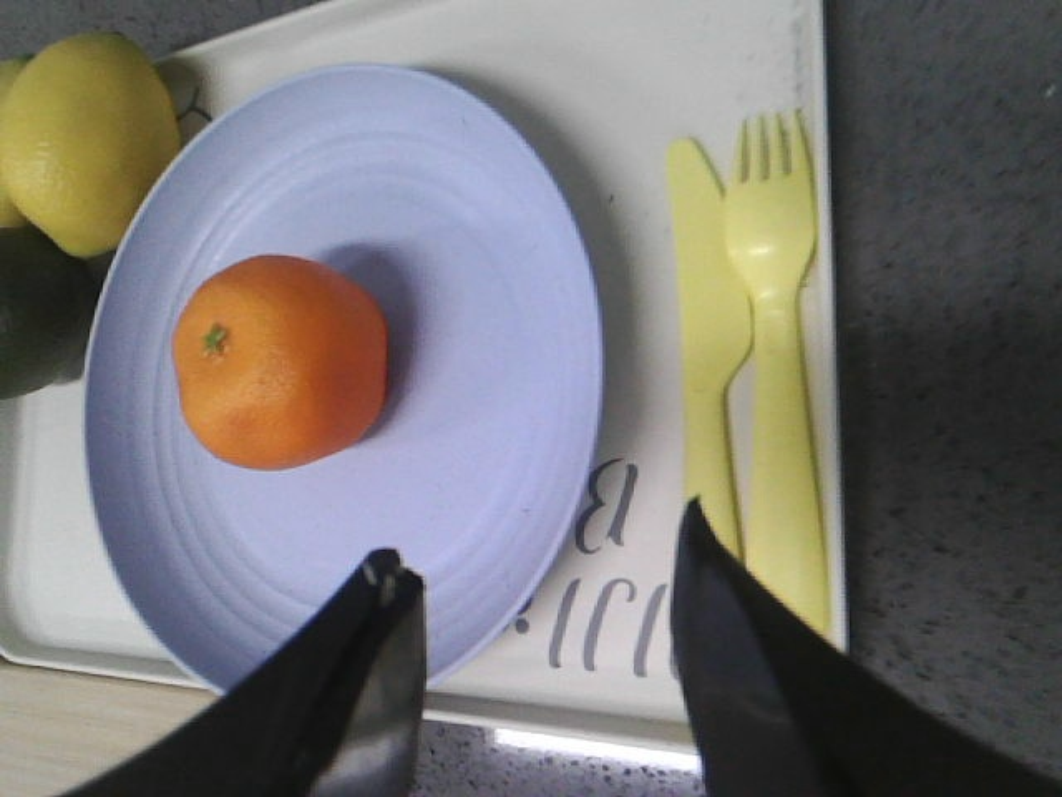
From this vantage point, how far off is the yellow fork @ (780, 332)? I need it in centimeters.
24.1 cm
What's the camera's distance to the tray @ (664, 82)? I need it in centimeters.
27.1 cm
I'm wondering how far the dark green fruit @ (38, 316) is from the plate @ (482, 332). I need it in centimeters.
18.7 cm
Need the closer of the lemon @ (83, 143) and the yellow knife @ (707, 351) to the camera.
the yellow knife
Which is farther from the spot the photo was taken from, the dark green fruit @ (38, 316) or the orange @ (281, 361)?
the dark green fruit
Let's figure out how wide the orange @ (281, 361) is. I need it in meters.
0.069 m
